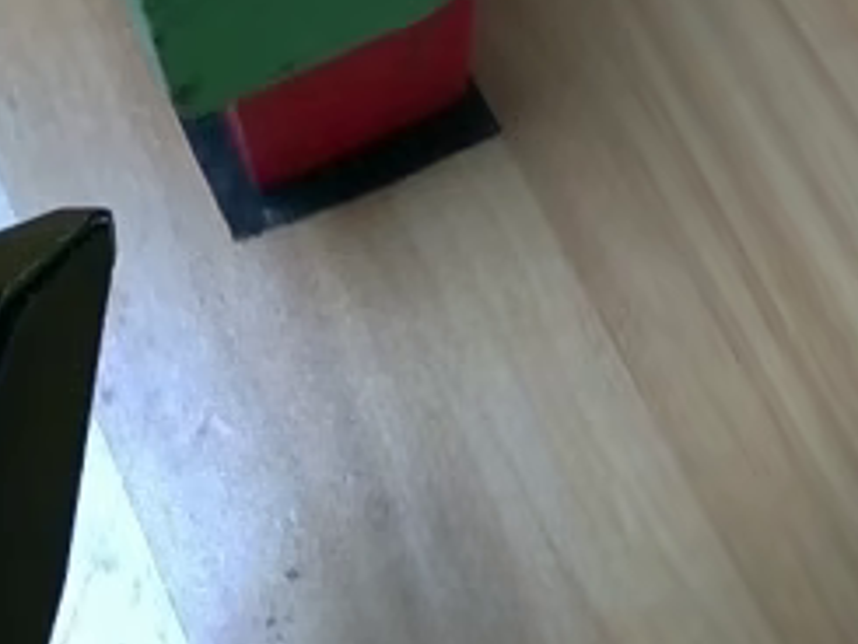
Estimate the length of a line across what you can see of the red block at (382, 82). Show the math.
True size ≈ 4.2 cm
Edge pixels: (242, 160), (472, 33)
Size in the image = √((472 - 242)² + (160 - 33)²) = 263 px
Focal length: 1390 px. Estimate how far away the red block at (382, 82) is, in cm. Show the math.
Depth = focal length · true size / size in the image = 1390 · 4.2 / 263 = 22.2 cm
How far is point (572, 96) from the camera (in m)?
0.24
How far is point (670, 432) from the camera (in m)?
0.22
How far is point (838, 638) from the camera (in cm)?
20.8
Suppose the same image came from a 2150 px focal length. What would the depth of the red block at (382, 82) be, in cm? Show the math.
Depth = focal length · true size / size in the image = 2150 · 4.2 / 263 = 34.3 cm
